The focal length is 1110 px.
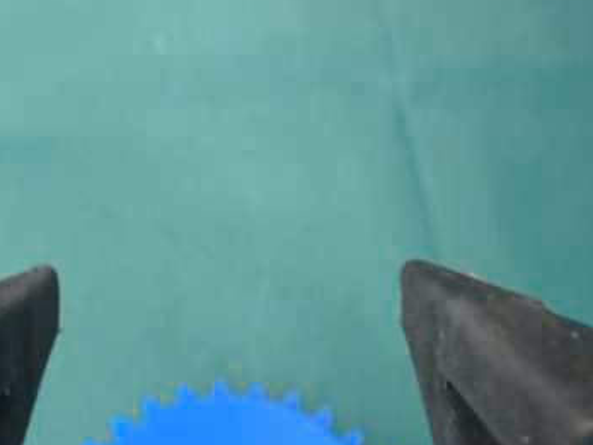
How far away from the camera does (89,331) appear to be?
0.310 meters

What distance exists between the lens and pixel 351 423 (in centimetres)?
30.3

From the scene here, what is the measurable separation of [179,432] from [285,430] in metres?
0.024

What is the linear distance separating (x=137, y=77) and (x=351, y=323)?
0.351ft

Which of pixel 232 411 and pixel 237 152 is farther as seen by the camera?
pixel 237 152

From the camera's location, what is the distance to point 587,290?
329mm

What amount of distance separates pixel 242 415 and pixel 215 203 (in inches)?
3.58

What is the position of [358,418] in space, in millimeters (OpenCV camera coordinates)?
(17, 54, 304)

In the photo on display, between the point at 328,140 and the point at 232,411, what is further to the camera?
the point at 328,140

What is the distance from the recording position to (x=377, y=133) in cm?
35.0

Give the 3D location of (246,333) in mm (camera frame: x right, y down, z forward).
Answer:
(-14, 31, 314)

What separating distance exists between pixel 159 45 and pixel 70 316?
100 mm

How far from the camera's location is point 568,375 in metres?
0.096

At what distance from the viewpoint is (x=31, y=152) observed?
0.337m

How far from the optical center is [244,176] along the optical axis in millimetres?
339

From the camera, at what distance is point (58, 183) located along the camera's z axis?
1.093 ft

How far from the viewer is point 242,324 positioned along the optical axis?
31.5cm

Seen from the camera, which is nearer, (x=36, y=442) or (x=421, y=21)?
(x=36, y=442)

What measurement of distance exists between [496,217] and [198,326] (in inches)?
3.80

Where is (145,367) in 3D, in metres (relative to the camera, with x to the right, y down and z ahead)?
(-0.042, 0.040, 0.306)

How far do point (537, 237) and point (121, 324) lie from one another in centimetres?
12.6
